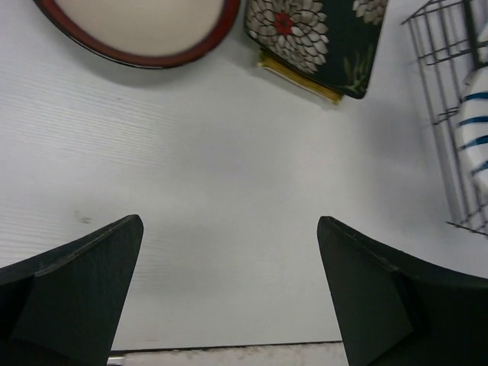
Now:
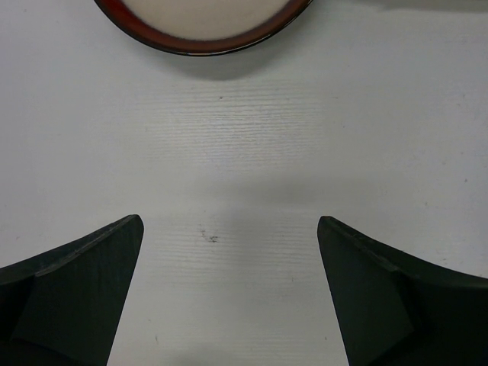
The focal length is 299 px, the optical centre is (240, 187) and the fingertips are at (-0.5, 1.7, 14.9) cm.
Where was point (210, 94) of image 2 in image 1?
[108, 92]
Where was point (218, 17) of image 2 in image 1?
[132, 35]
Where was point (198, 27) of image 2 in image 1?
[115, 37]
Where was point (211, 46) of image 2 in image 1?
[125, 57]
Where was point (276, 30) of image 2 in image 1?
[176, 64]
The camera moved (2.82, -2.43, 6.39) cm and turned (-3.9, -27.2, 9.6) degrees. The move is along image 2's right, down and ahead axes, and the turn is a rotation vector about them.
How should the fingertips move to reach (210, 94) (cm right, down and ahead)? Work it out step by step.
Match in image 1: (108, 92)
Lens distortion: small
Corrected for the turn = (108, 92) rotated by (3.9, 27.2, -9.6) degrees = (242, 90)
Parallax in x = 242 - 210 = 32 px
Pixels from centre = 242 - 240 = 2 px
Depth = (focal length × move right - pixels from centre × move ahead) / parallax = (299 × 2.82 - 2 × 6.39) / 32 = (843.18 - 12.78) / 32 = 830.4 / 32 = 25.9 cm
Right of the camera = (x - centre x) × depth / focal length = (210 - 240) × 25.9 / 299 = -2.6 cm
Down from the camera = (y - centre y) × depth / focal length = (94 - 187) × 25.9 / 299 = -8.1 cm
From the fingertips = (right, down, depth) - fingertips = (-2.6, -8.1, 25.9) - (-0.5, 1.7, 14.9) = (-2.1, -9.8, 11.0) cm
If I closed now, would that point be between the fingertips? no
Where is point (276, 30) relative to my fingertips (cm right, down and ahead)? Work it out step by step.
Match in image 1: (176, 64)
Lens distortion: small, but the point shifts too little to triangulate reliably
Estimated depth ≈ 21.1 cm
Right of the camera = (x - centre x) × depth / focal length = (276 - 240) × 21.1 / 299 = 2.5 cm
Down from the camera = (y - centre y) × depth / focal length = (30 - 187) × 21.1 / 299 = -11.1 cm
From the fingertips = (right, down, depth) - fingertips = (2.5, -11.1, 21.1) - (-0.5, 1.7, 14.9) = (3.0, -12.8, 6.2) cm
If I closed now, would that point be between the fingertips? no
